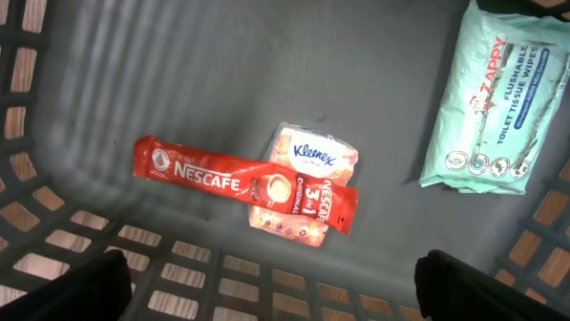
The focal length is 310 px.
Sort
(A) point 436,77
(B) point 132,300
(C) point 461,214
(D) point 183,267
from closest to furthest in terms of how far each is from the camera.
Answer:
1. (B) point 132,300
2. (D) point 183,267
3. (A) point 436,77
4. (C) point 461,214

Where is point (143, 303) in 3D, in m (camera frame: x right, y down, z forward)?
(-0.075, 0.076, 0.162)

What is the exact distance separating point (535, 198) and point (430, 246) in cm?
8.4

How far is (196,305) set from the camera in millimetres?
174

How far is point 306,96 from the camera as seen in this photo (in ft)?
0.71

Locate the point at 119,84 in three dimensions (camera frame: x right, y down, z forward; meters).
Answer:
(-0.110, -0.051, 0.202)

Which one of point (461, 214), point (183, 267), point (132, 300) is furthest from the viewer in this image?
point (461, 214)

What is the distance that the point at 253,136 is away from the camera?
8.61 inches

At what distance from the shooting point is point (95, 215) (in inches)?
8.05

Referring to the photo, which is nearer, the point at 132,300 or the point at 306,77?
the point at 132,300

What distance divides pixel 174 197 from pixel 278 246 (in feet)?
0.28

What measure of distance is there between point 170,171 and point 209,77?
68 millimetres

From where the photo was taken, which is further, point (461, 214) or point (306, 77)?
point (461, 214)

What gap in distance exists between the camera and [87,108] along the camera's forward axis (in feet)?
0.67

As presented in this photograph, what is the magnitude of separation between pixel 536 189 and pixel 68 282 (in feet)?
0.96

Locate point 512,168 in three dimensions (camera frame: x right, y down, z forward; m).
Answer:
(0.153, 0.005, 0.211)

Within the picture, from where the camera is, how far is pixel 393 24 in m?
0.21

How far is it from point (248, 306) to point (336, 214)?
0.253ft

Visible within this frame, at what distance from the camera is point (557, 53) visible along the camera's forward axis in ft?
0.62

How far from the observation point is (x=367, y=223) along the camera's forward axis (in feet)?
0.80

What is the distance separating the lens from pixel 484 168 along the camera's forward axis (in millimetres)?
210

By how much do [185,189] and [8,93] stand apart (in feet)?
0.38
